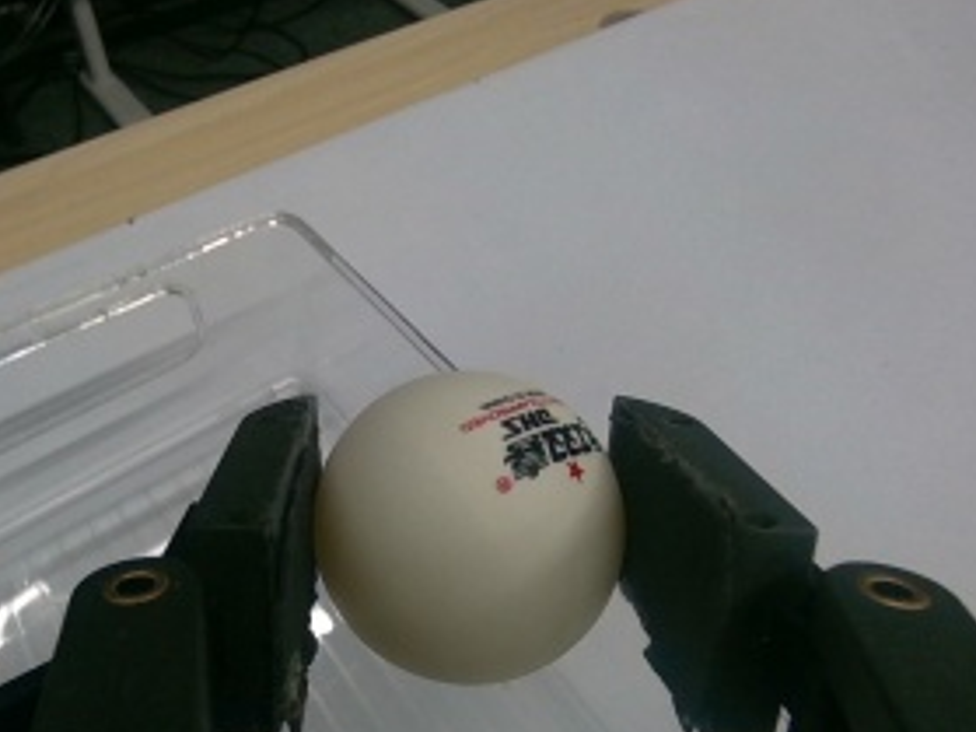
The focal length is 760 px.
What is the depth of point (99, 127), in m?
1.482
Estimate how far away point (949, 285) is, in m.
0.328
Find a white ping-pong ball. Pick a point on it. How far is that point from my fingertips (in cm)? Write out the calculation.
Where the fingertips would meet: pixel (463, 460), depth ≈ 11.4 cm
White ping-pong ball: pixel (467, 492), depth ≈ 7.2 cm
Forward = object depth - fingertip depth = 7.2 - 11.4 = -4.2 cm
Right of the fingertips ≈ -0.3 cm
Down from the fingertips ≈ 0.0 cm
Total distance = sqrt(forward^2 + right^2 + down^2) = sqrt((-4.2)^2 + (-0.3)^2 + 0.0^2) = 4.2 cm
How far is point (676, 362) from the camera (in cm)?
30.0
